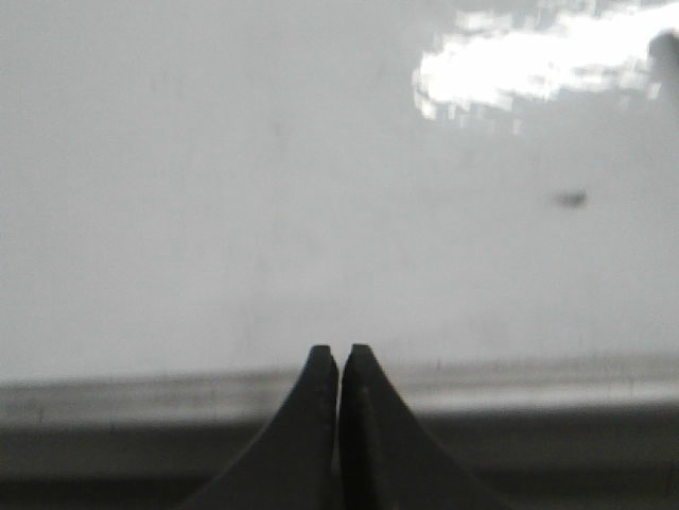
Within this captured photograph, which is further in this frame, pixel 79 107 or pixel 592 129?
pixel 79 107

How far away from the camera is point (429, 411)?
0.208 meters

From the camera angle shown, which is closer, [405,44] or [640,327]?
[640,327]

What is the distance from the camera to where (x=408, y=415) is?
8.5 cm

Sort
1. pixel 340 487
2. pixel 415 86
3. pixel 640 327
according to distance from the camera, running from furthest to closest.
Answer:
pixel 415 86 → pixel 640 327 → pixel 340 487

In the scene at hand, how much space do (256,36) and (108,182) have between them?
0.097 meters

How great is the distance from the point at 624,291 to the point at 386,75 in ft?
0.440

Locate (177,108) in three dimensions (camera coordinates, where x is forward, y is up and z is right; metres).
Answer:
(0.248, 0.059, -0.077)

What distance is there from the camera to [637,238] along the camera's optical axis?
211mm

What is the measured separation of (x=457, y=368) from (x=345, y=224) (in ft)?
0.248

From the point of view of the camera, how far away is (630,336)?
205mm

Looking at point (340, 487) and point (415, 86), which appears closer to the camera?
point (340, 487)

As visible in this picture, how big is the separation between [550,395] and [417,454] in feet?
0.497

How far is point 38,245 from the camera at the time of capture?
0.247 m

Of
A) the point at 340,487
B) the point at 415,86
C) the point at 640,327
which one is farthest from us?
the point at 415,86

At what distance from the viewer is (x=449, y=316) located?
0.216 meters

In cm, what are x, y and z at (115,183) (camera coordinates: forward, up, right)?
(24.7, 2.4, -10.5)

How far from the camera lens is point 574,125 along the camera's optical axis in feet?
0.730

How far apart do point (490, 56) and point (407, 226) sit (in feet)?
0.276

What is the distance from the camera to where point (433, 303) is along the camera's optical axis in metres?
0.218

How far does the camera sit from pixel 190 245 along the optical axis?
0.776 feet

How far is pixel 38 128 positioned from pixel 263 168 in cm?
11.5

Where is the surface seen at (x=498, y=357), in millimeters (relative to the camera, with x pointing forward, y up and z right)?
(211, -50, 63)
